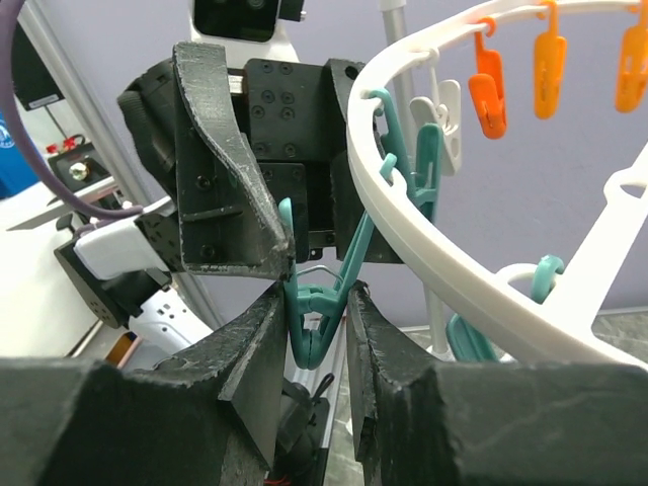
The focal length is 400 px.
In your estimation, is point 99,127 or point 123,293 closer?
point 123,293

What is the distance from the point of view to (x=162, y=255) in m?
0.347

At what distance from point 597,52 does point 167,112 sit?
0.532 m

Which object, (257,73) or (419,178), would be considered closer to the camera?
(419,178)

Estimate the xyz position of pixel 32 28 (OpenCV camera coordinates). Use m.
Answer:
(-0.424, -0.301, 0.559)

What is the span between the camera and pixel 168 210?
312mm

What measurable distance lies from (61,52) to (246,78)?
578 mm

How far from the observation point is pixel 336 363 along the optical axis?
28.43 inches

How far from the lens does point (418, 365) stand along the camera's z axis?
74 mm

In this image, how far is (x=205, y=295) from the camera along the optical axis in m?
0.843

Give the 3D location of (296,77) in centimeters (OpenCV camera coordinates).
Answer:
(-1.8, -8.1, 19.7)

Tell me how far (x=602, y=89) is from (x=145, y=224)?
578 mm

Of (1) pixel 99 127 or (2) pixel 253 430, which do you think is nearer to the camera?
(2) pixel 253 430

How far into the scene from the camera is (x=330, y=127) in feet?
0.660

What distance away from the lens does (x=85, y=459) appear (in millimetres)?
33

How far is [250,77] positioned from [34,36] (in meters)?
0.584

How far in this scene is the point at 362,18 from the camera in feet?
1.670
